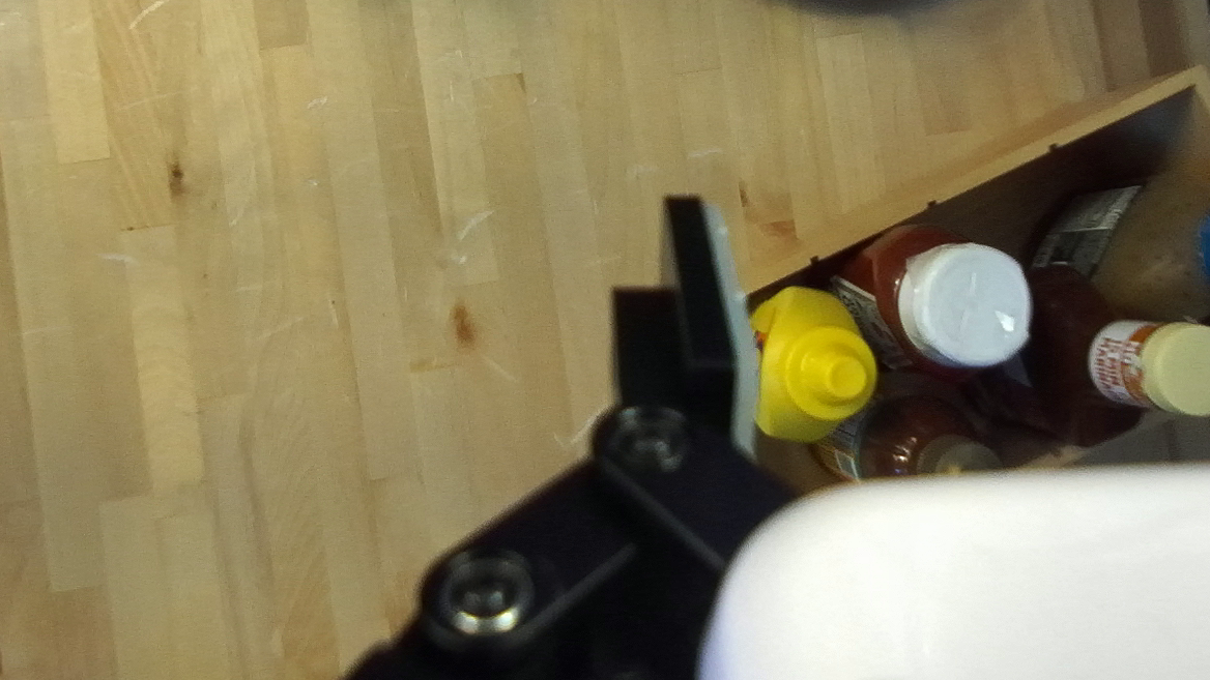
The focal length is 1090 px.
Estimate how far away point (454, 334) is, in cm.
59.4
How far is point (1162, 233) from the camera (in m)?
0.476
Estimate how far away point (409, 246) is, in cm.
59.5
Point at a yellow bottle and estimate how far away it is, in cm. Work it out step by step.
Pixel: (815, 361)
Endpoints: (811, 289), (819, 439)
Apparent span = √((819 − 811)² + (439 − 289)²) = 150 px
Actual span ≈ 6.7 cm
Distance = focal length × actual span / apparent span = 1090 × 6.7 / 150 = 48.7 cm
